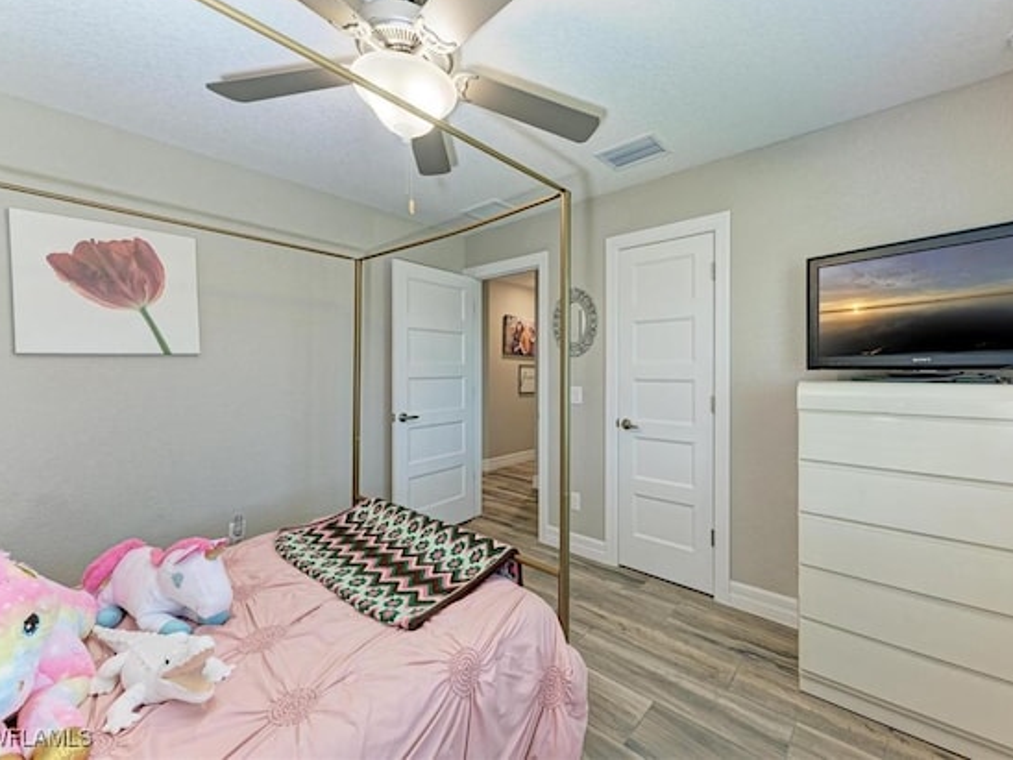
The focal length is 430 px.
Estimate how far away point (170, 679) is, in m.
1.060
